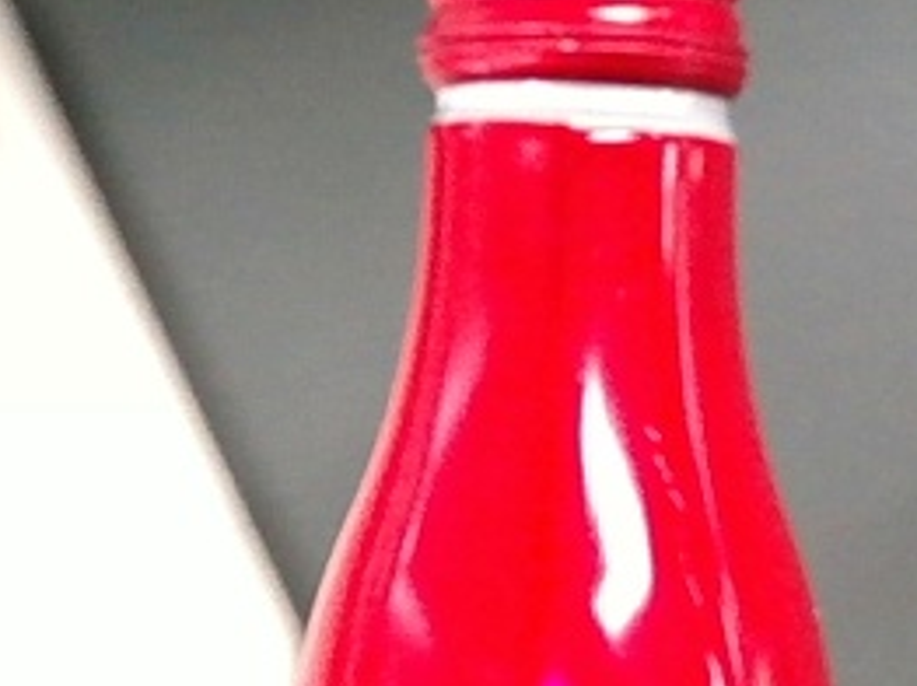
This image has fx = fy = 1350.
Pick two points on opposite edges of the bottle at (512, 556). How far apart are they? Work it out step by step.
Real span ≈ 4.0 cm
Edges: (334, 556), (796, 556)
Span in pixels = 796 - 334 = 462 px
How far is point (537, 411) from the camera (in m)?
0.108
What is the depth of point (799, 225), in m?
0.409
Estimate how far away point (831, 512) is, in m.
0.416
